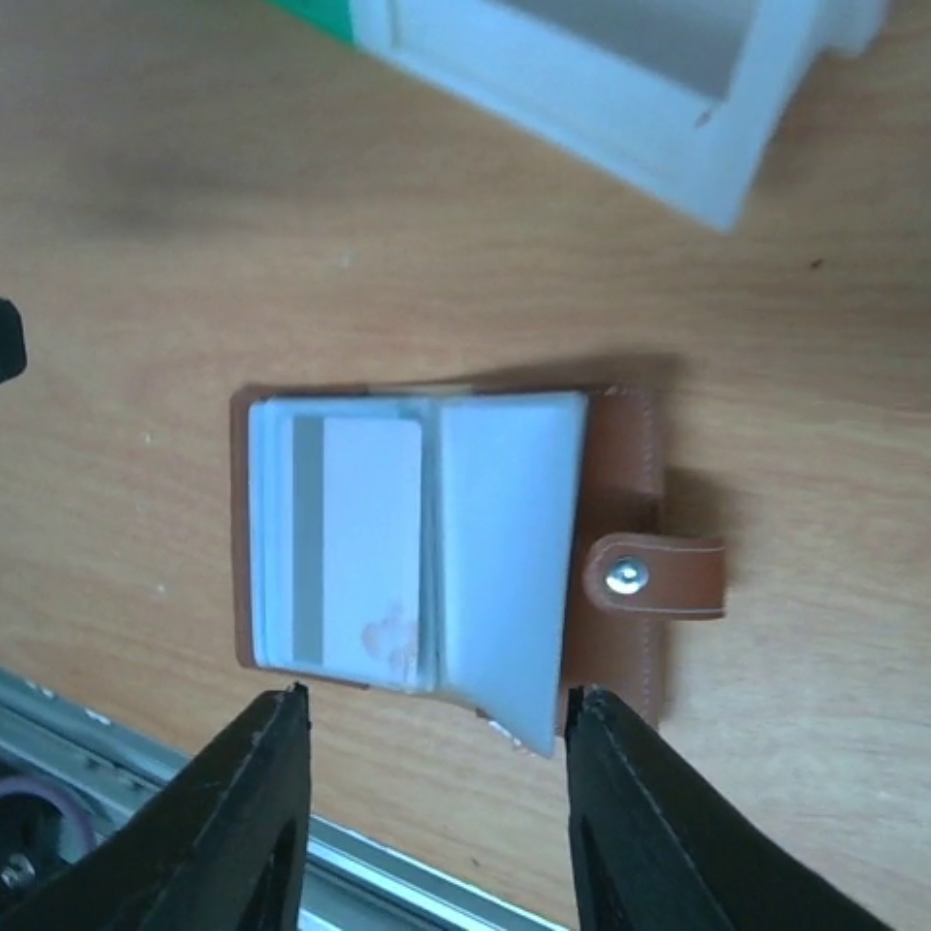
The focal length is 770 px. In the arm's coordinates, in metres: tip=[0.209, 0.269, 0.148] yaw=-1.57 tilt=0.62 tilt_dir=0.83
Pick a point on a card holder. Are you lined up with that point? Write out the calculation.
Card holder: pixel (629, 580)
Where the gripper would land if lowered straight down: (640, 580)
Error right in the picture ≈ -0.003 m
Error up in the picture ≈ 0.000 m
Picture right, in the arm's axes = (cos(yaw), sin(yaw)) = (cos(-1.57), sin(-1.57)) = (0.001, -1.000)
Picture up, in the arm's axes = (-sin(yaw), cos(yaw)) = (1.000, 0.001)
Move = error right × picture right + error up × picture up = -0.003 × (0.001, -1.000) + 0.000 × (1.000, 0.001) = (0.000, 0.003) m
Target = tip + move = (0.209, 0.269) + (0.000, 0.003) = (0.209, 0.272) m
Distance to move = √(0.000² + 0.003²) = 0.003 m
Lined up (within 0.02 m)? 0.003 < 0.02, so yes
